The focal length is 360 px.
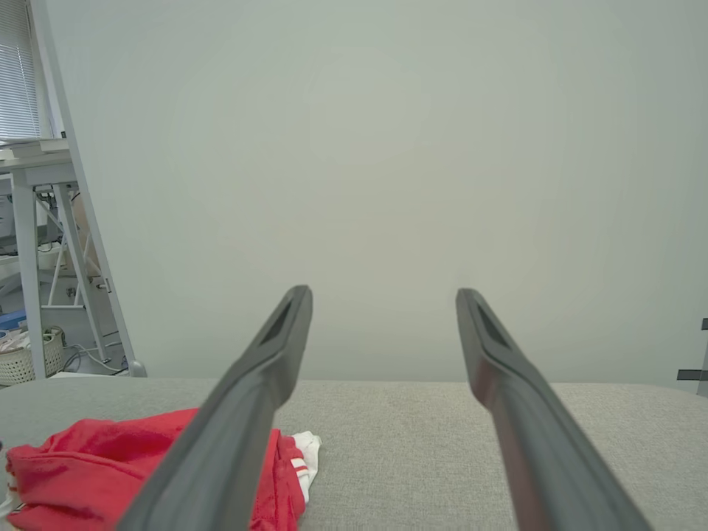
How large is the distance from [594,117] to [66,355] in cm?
197.0

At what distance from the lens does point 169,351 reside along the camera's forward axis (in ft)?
2.803

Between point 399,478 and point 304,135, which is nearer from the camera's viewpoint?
point 399,478

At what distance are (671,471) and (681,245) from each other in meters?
0.355

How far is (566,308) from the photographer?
22.72 inches

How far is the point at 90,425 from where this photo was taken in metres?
0.334

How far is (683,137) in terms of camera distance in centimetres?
45.8

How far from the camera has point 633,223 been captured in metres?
0.511

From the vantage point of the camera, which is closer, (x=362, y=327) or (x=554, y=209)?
(x=554, y=209)

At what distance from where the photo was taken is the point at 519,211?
21.76 inches

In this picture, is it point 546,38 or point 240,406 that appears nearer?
point 240,406

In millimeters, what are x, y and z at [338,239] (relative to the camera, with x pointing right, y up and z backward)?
(-28, 46, -655)

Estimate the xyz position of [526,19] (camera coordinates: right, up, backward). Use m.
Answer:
(0.237, 0.338, -0.474)

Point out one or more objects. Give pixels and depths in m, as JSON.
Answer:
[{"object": "garment", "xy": [122, 465], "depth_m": 0.280}, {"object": "basket", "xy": [12, 357], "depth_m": 1.288}]

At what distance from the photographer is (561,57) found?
1.557 ft

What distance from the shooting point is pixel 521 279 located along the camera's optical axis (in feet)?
1.921

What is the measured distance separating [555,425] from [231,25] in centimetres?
71.9

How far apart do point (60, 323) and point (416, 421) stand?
2230mm
